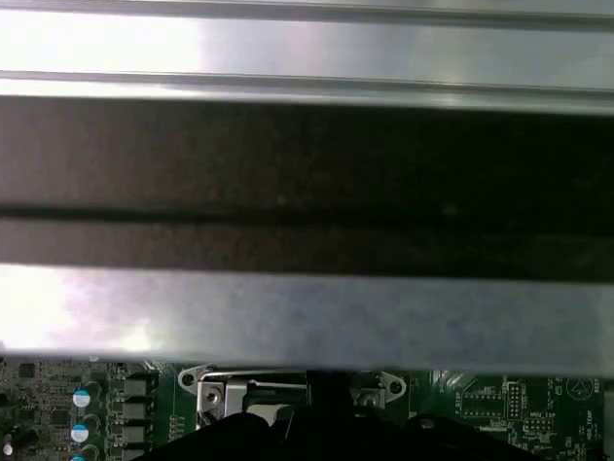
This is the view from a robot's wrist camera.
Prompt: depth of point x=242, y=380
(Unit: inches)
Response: Point x=242, y=380 sits about 6.7 in away.

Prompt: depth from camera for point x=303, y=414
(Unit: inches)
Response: Roughly 4.2 in from the viewpoint.

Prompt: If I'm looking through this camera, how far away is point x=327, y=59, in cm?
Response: Estimated at 20.5 cm.

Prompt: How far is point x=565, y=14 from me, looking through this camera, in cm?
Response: Around 20.7 cm.

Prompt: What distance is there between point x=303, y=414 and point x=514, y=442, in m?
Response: The distance is about 0.125 m.

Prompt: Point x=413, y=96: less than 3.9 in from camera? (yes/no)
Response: no

